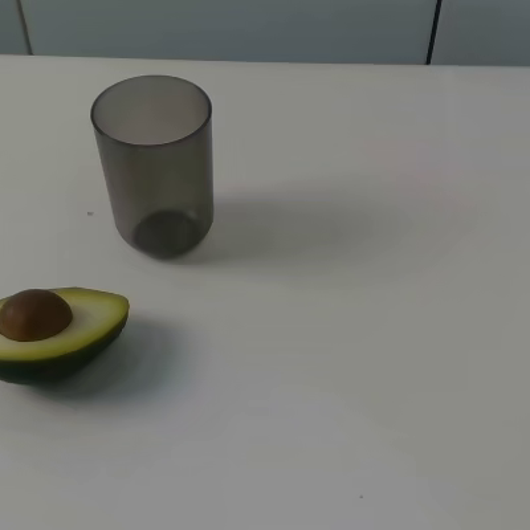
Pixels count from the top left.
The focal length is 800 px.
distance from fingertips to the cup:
34.3 centimetres
